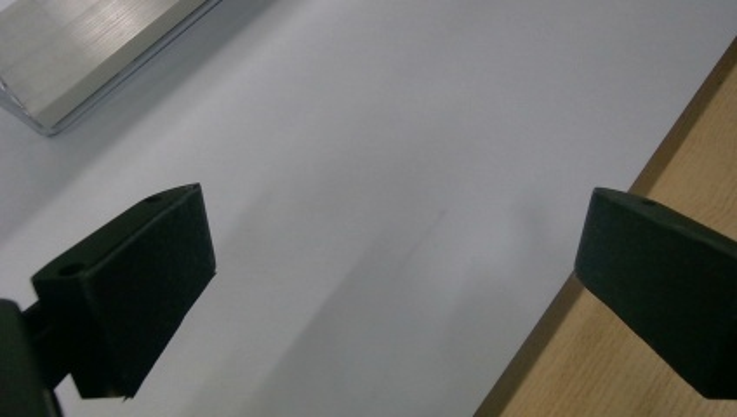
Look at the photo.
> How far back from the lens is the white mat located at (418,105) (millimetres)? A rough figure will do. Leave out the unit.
165
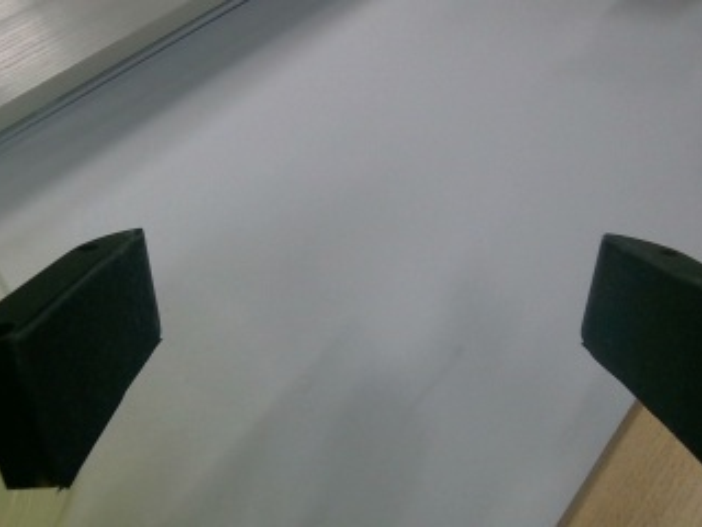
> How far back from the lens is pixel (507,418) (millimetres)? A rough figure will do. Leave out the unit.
136
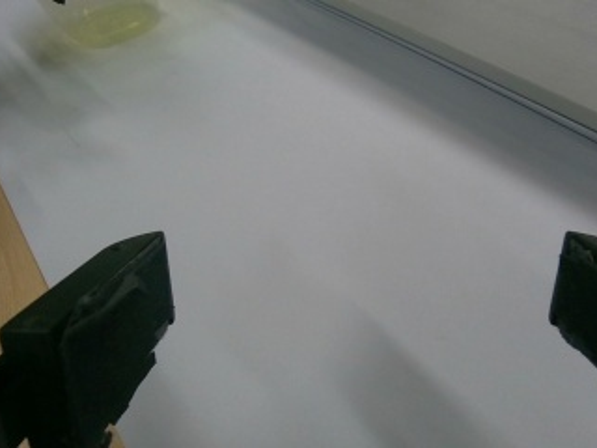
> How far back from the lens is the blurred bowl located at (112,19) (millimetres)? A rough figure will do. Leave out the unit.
328
